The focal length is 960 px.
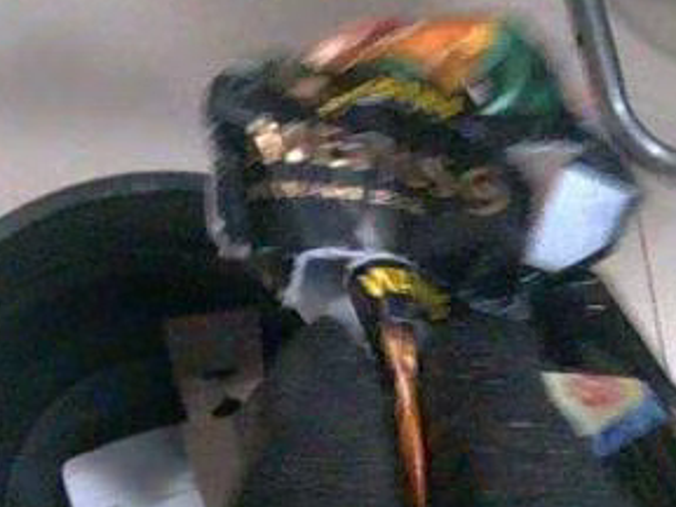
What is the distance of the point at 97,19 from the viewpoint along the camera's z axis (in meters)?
0.710

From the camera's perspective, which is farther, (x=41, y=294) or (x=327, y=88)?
(x=41, y=294)

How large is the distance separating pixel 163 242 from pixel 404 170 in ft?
1.157

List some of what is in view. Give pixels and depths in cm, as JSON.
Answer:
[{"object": "crumpled snack wrapper", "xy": [379, 165], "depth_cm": 10.5}]

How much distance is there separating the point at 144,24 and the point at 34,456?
328 mm

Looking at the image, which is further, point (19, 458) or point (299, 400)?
point (19, 458)

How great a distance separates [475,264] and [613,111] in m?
0.690

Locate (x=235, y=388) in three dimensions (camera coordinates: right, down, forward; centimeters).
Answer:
(-6.0, 7.9, 54.8)

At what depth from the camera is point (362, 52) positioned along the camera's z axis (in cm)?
11.8

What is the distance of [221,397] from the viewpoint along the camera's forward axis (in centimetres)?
55.0

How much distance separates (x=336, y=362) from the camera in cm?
8.8

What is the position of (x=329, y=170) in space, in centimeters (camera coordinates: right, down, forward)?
(-0.1, -0.9, 10.2)

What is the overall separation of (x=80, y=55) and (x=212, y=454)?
32.0 cm

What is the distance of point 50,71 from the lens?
0.689m

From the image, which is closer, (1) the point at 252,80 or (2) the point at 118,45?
(1) the point at 252,80

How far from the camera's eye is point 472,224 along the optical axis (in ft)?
0.359

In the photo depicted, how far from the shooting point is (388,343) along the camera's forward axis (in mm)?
93

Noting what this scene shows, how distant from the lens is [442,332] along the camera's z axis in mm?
99
